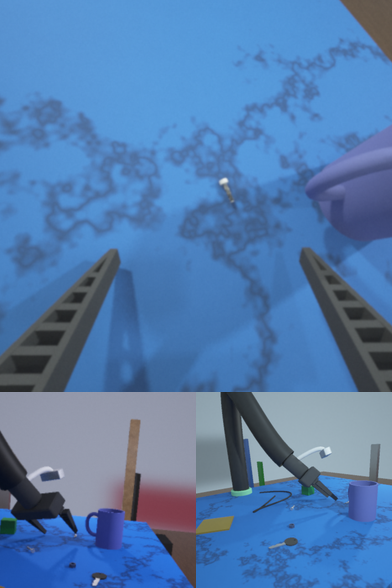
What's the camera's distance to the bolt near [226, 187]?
16.1 centimeters

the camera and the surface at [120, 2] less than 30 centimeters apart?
yes

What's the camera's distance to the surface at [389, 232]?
14.1 centimeters

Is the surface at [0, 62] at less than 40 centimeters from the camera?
yes

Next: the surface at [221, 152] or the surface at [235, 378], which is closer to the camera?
the surface at [235, 378]

